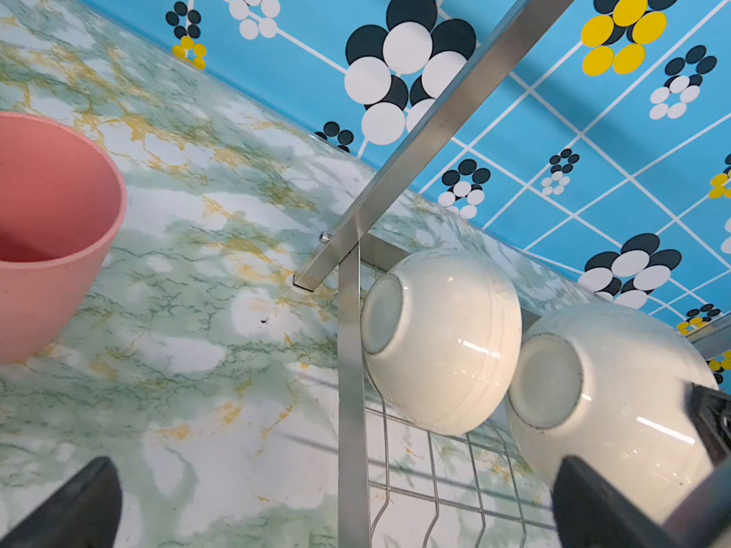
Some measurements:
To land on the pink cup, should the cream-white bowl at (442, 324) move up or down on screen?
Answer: up
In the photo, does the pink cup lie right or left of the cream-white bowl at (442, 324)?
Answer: left
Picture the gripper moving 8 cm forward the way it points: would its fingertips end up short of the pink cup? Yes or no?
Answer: Yes
